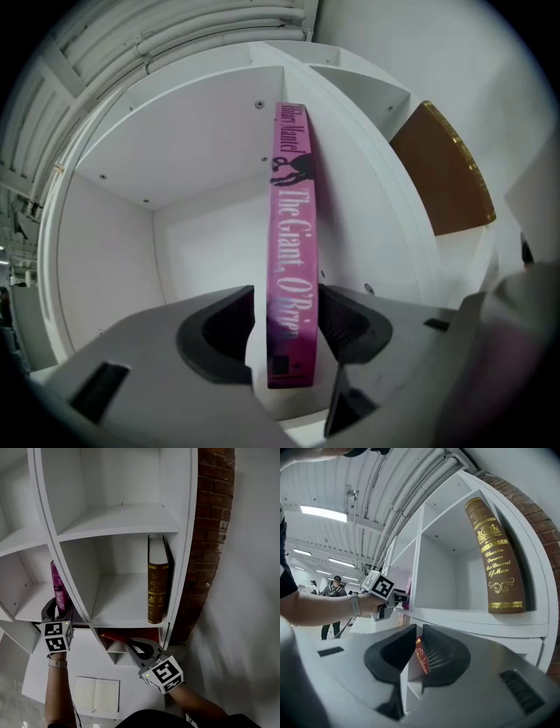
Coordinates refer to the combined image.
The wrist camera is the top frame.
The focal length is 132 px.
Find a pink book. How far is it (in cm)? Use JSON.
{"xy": [292, 254], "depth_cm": 7.7}
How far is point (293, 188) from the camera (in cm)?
8.7
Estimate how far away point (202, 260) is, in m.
0.271
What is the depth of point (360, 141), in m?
0.072
